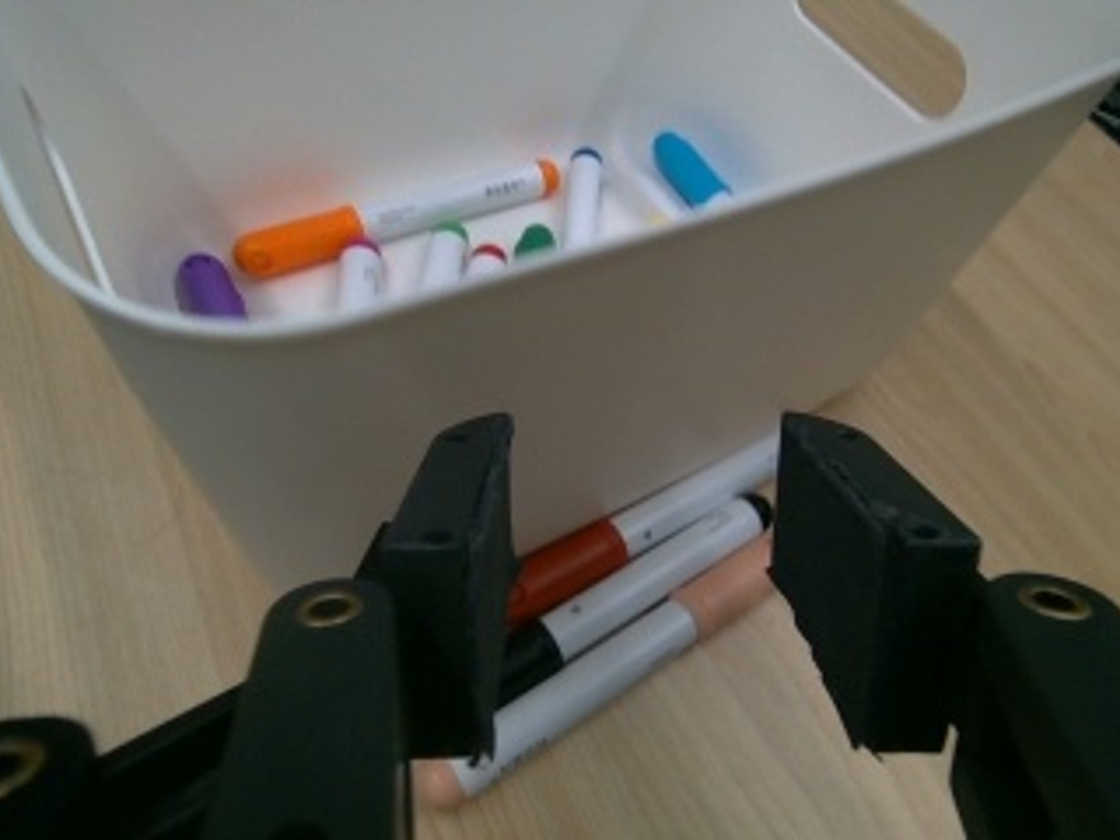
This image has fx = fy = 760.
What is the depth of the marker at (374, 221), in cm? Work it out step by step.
Actual span: about 13.3 cm
Edge pixels: (236, 262), (555, 168)
Apparent span = sqrt((555 - 236)^2 + (262 - 168)^2) = 333 px
Distance = focal length * actual span / apparent span = 760 * 13.3 / 333 = 30.4 cm
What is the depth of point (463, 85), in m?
0.294
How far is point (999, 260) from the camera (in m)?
0.364
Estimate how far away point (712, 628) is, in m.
0.233
